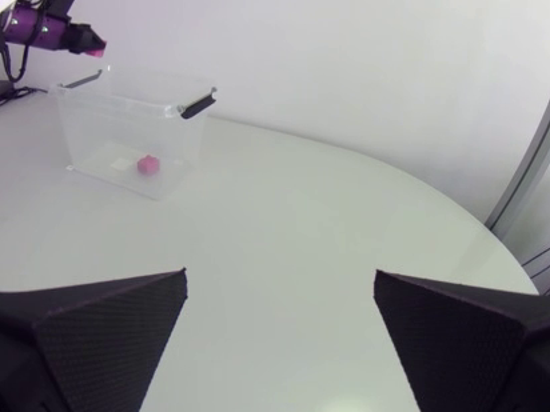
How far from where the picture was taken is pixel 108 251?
1.266 feet

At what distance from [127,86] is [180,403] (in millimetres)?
577

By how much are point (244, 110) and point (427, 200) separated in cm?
54.0

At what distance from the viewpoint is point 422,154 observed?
804mm

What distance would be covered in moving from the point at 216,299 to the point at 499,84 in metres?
0.88

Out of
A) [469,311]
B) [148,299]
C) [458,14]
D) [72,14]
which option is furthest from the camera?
[72,14]

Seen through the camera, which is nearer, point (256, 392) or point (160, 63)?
point (256, 392)

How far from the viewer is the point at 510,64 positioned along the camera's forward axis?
589 mm

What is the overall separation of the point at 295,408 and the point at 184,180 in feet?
1.42

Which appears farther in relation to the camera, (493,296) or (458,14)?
(458,14)

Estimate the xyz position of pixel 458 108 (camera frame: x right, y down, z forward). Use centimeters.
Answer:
(51.0, -27.1, 70.4)

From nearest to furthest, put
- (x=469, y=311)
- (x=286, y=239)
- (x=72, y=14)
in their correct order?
(x=469, y=311) → (x=286, y=239) → (x=72, y=14)

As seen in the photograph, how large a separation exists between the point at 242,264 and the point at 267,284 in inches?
1.87

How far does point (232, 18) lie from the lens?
2.169 feet

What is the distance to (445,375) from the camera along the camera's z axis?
57 mm

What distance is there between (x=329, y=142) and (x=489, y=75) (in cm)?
51.5

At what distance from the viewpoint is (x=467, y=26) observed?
0.56 meters

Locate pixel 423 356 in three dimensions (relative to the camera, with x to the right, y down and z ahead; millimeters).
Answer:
(40, 41, 68)

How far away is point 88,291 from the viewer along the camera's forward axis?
60mm

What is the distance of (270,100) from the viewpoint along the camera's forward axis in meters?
0.79

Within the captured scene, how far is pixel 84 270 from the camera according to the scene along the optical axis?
348mm

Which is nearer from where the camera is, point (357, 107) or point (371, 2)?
point (371, 2)

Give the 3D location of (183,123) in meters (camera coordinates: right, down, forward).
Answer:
(-0.142, -0.127, 0.443)
